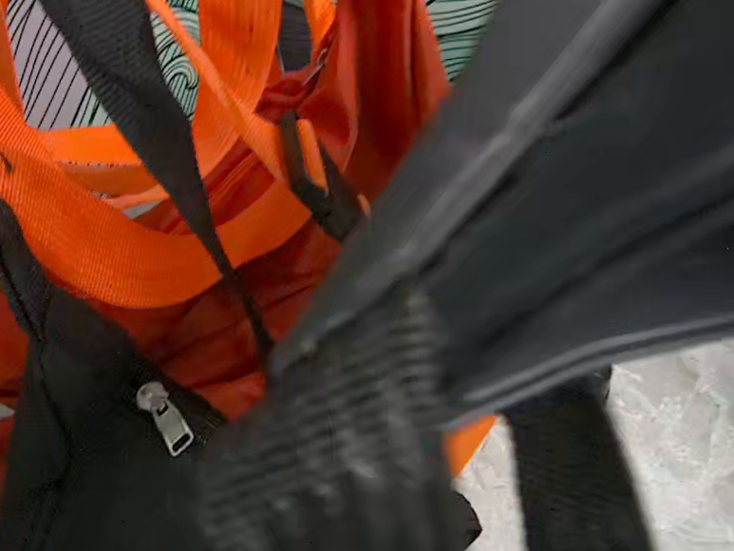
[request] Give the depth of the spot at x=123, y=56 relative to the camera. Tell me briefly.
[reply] Along the camera's viewing axis, the spot at x=123, y=56 is 167mm out.
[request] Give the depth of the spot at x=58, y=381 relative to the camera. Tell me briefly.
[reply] Along the camera's viewing axis, the spot at x=58, y=381 is 227mm out.
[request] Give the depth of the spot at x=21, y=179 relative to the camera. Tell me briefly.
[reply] Along the camera's viewing axis, the spot at x=21, y=179 is 224mm out.
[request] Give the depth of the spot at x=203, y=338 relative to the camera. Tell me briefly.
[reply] Along the camera's viewing axis, the spot at x=203, y=338 is 268mm out.
